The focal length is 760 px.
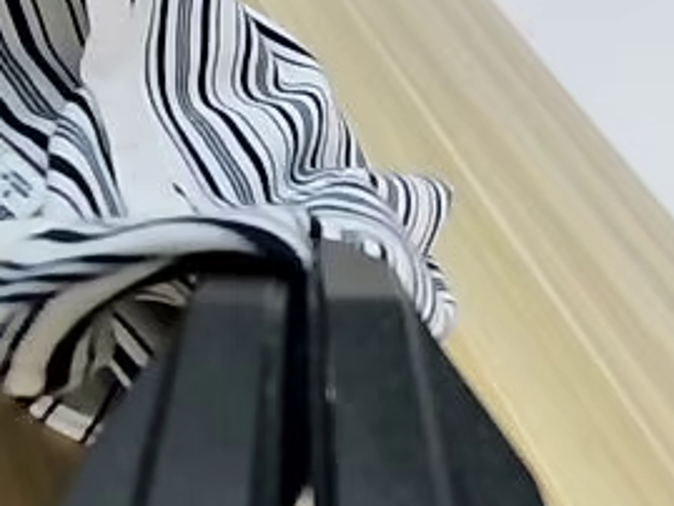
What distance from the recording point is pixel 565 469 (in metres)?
0.329

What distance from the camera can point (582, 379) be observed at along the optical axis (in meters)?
0.398

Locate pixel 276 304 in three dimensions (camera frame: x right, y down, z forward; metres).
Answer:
(-0.006, 0.005, 0.077)

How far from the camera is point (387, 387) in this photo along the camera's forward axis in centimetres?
6.8

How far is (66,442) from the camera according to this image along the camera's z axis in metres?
0.157

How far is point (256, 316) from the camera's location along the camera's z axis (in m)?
0.075

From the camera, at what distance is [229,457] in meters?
0.063

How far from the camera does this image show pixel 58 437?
0.514 feet

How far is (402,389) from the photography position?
68 mm

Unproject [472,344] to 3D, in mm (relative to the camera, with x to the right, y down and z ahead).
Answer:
(56, 38, 339)

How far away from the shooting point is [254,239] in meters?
0.085

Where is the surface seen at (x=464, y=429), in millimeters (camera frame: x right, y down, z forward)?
(10, 15, 67)
